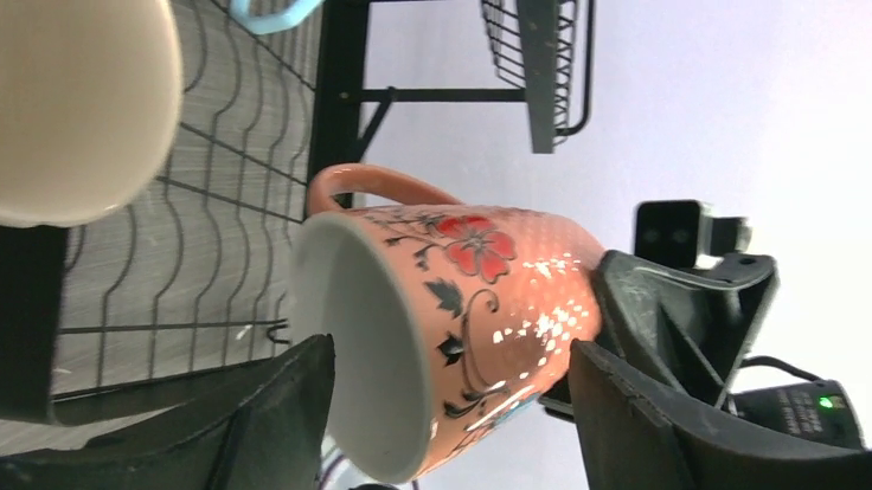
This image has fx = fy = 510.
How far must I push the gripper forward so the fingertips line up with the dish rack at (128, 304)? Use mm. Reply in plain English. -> The dish rack at (128, 304) is 112 millimetres ahead.
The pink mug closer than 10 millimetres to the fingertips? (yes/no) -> no
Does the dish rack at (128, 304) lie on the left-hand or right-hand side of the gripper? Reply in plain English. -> Left.
